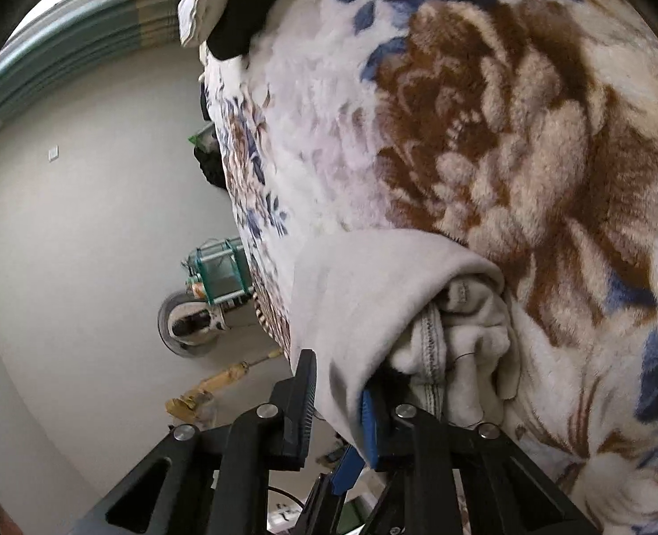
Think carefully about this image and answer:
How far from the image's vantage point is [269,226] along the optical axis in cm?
40.5

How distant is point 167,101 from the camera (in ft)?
5.21

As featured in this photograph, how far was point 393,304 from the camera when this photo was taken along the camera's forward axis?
106 millimetres

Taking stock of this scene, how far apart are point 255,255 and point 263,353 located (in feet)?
5.47

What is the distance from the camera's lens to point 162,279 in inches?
68.99

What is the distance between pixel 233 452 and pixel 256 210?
427 millimetres

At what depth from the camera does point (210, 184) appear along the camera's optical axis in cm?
188.6

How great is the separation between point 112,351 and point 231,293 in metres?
1.14

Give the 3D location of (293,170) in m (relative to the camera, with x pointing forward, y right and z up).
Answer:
(0.270, -0.037, 0.101)

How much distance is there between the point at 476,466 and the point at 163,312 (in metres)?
2.03

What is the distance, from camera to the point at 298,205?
0.930 feet

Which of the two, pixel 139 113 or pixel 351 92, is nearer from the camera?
pixel 351 92

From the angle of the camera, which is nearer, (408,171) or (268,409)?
(268,409)

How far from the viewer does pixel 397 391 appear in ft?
0.32

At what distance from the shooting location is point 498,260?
0.10 meters

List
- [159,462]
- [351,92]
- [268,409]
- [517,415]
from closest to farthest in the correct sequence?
[159,462]
[268,409]
[517,415]
[351,92]

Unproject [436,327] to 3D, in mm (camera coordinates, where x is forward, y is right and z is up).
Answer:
(97, 41, -22)
